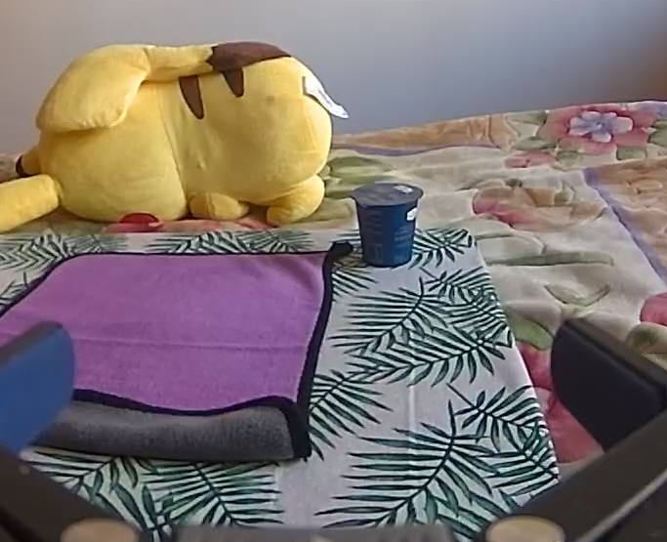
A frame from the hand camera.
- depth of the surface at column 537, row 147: 101.2 centimetres
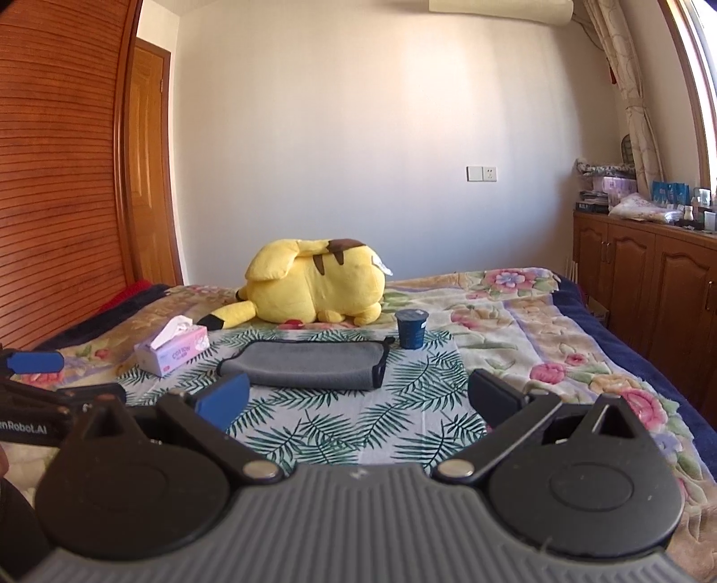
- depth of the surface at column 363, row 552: 3.7 centimetres
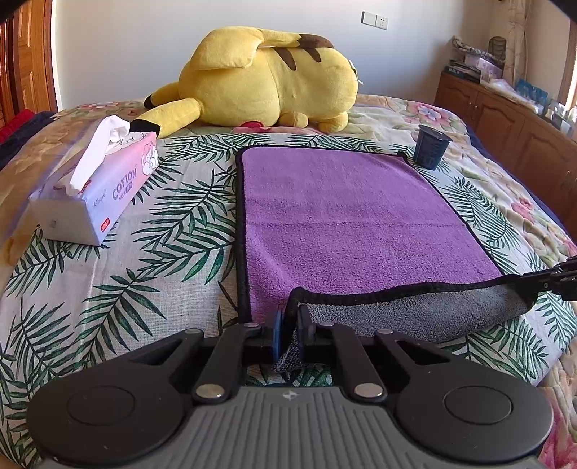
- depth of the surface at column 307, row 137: 41.0 centimetres
